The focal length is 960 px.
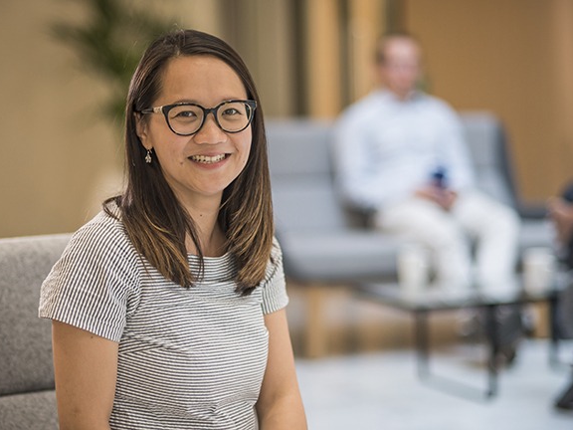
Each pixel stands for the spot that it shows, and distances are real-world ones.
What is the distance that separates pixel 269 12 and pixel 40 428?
22.4ft

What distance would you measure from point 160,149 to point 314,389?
2.43 meters

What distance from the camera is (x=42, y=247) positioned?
165 centimetres

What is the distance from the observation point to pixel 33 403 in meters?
1.59

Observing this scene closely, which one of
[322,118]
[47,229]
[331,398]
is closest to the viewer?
[331,398]

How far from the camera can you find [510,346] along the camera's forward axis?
3973mm

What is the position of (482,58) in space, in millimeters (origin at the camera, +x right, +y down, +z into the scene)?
(1297, -1035, 6396)

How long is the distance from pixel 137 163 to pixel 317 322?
2.97 metres

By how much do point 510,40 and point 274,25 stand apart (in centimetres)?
246

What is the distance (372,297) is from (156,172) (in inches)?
102

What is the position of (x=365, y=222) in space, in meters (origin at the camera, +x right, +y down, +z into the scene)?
(0.41, 0.04, 5.05)

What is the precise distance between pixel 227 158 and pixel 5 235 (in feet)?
26.9

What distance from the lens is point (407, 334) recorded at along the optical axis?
4.75 m

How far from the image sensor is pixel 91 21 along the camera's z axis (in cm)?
850

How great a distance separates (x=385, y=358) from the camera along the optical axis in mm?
4190

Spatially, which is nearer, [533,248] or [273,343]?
[273,343]

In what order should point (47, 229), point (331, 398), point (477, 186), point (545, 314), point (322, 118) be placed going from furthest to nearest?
point (47, 229) → point (322, 118) → point (477, 186) → point (545, 314) → point (331, 398)

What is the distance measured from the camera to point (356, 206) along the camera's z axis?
492cm

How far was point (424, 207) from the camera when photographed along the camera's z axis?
465 cm

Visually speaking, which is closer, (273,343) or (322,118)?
(273,343)

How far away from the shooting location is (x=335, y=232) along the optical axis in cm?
488

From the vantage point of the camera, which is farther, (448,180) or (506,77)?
(506,77)

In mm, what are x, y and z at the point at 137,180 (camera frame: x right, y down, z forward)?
(-212, -49, 1369)
